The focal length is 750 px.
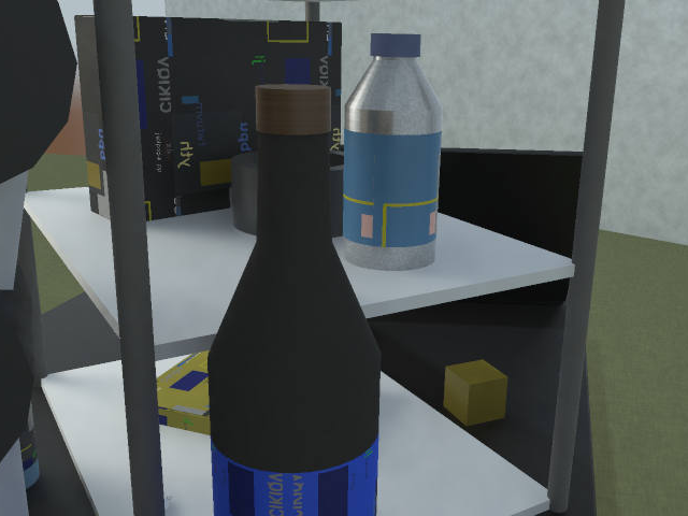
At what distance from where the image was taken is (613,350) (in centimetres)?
230.6

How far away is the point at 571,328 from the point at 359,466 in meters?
0.224

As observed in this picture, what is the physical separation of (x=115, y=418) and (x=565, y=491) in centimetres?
36.5

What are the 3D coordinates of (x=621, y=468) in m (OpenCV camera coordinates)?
(0.626, 0.474, 1.682)

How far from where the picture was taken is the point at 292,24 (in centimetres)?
61.3

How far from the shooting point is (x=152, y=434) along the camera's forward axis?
1.159ft

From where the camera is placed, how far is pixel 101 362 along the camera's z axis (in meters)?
0.759

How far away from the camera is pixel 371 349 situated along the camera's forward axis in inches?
12.63

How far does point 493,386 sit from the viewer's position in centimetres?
64.3

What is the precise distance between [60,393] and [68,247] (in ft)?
0.752

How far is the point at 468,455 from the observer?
58.5 centimetres

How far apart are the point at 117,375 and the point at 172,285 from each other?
320 mm

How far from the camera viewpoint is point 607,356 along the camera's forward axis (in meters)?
2.267

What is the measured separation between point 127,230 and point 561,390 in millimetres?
317

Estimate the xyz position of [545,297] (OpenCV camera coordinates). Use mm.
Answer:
(249, 48, 923)

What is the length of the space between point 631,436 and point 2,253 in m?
1.782

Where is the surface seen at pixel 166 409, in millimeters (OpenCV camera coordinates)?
(-145, 124, 621)

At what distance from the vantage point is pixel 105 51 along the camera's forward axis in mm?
301
